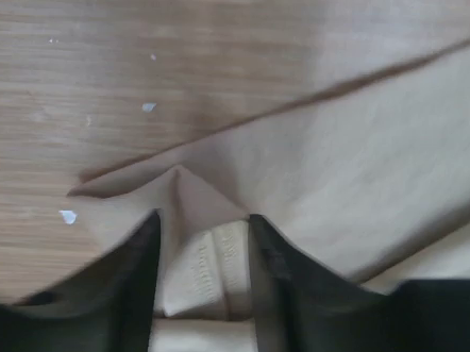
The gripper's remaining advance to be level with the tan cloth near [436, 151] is 2.4 cm.
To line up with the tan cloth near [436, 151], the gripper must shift right.
